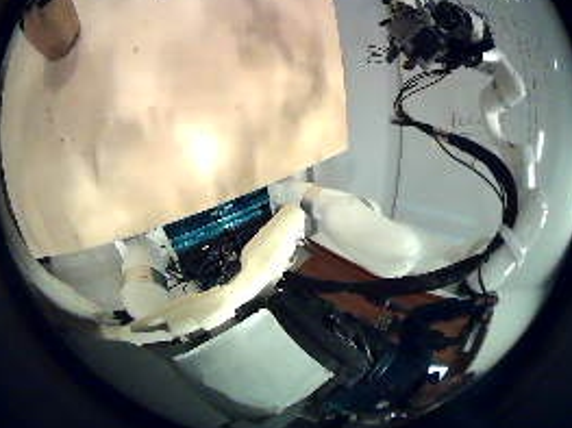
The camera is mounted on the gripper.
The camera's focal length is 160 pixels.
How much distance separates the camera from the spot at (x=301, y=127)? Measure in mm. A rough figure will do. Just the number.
460
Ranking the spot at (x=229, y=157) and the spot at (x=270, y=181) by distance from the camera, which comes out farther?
spot at (x=270, y=181)
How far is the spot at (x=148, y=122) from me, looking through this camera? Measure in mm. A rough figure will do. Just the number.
219
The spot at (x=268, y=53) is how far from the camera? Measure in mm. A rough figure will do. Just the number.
281
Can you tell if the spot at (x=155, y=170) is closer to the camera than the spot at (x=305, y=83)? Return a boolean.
True
